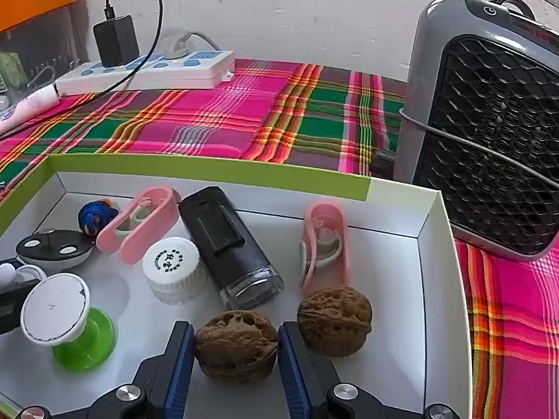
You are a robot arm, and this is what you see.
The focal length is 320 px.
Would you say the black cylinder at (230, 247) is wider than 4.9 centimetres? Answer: no
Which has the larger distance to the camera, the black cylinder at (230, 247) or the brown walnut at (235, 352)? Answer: black cylinder
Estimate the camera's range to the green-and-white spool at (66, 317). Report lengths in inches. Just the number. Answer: 4.3
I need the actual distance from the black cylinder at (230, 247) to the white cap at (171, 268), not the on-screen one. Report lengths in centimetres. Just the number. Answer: 2.7
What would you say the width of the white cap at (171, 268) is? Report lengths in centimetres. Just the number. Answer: 2.5
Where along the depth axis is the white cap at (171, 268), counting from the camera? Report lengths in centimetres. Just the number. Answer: 13.8
